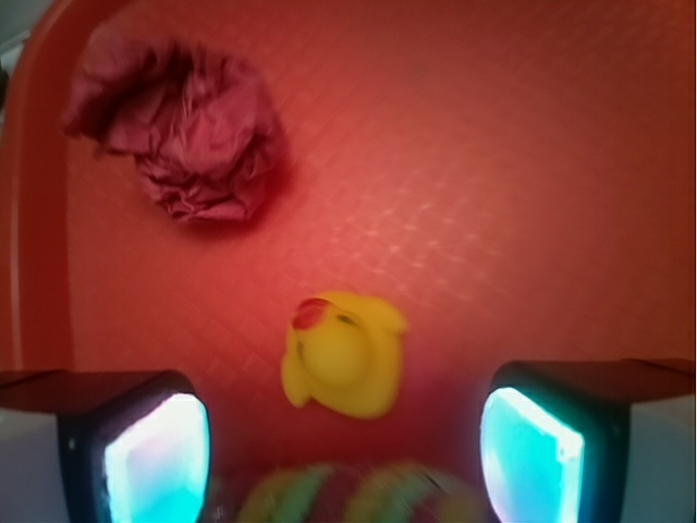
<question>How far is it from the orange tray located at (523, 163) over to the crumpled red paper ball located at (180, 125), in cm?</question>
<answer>I'd say 10.5 cm.</answer>
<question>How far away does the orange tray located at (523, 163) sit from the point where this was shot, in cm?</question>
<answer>Roughly 11.4 cm.</answer>
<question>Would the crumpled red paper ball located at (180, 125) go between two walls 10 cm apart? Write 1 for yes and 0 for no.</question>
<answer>1</answer>
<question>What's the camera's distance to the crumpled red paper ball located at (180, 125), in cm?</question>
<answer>Somewhere near 9.2 cm.</answer>
